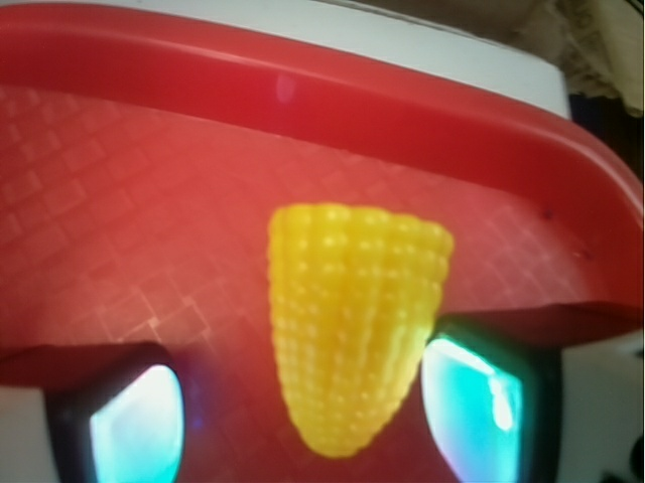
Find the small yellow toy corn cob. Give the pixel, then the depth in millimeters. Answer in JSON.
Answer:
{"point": [348, 322], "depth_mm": 55}
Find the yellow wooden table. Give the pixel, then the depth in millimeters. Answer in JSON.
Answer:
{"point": null, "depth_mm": null}
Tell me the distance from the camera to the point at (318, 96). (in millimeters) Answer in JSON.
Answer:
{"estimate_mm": 74}
